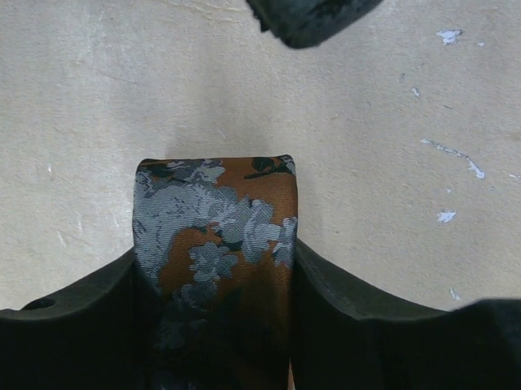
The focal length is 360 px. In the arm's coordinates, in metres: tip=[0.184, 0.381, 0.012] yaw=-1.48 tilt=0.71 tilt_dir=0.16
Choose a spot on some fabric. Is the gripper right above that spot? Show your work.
Fabric: pixel (216, 219)
Going straight down, the gripper lands at: (220, 236)
Offset right in the picture: about 0.002 m
Offset up in the picture: about 0.018 m
Picture right, in the arm's axes = (cos(yaw), sin(yaw)) = (cos(-1.48), sin(-1.48)) = (0.091, -0.996)
Picture up, in the arm's axes = (-sin(yaw), cos(yaw)) = (0.996, 0.091)
Move = offset right * picture right + offset up * picture up = 0.002 * (0.091, -0.996) + 0.018 * (0.996, 0.091) = (0.018, 0.000) m
Goal = tip + move = (0.184, 0.381) + (0.018, 0.000) = (0.202, 0.381) m
Distance to move = sqrt(0.018^2 + 0.000^2) = 0.018 m
Lined up (within 0.02 m)? 0.018 < 0.02, so yes
